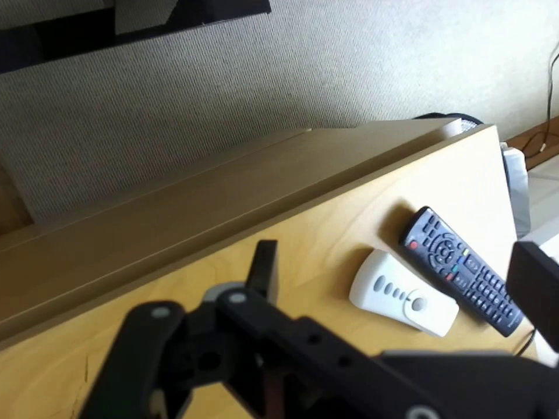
Q1. How much further from the camera does the spot at [281, 64] appear to be than the spot at [179, 184], in mm? Answer in a sentence.
A1. Behind the spot at [179, 184], at a greater camera distance, sits the spot at [281, 64], by 311 mm.

Q2. How much further from the camera does the spot at [410, 25] appear to be than the dark remote at [462, 270], in mm? Answer in a sentence.
A2. Behind the dark remote at [462, 270], at a greater camera distance, sits the spot at [410, 25], by 784 mm.

Q3. How much further from the camera does the spot at [188, 38] appear to be than the spot at [393, 219], in mm? Answer in a sentence.
A3. Behind the spot at [393, 219], at a greater camera distance, sits the spot at [188, 38], by 602 mm.

Q4. How much further from the camera does the white remote at [404, 294] appear to be than the spot at [312, 334], in mm? Answer in a sentence.
A4. Behind the spot at [312, 334], at a greater camera distance, sits the white remote at [404, 294], by 317 mm.

Q5. Work out how far the spot at [332, 117] is from the camera's viewpoint. Measure in mm. Answer in a sentence.
A5. The distance from the camera to the spot at [332, 117] is 1188 mm.

Q6. how far between the white remote at [404, 294] and the spot at [188, 38]
Measure in mm. Answer in a sentence.
A6. In the real scene, the white remote at [404, 294] and the spot at [188, 38] are separated by 862 mm, point to point.

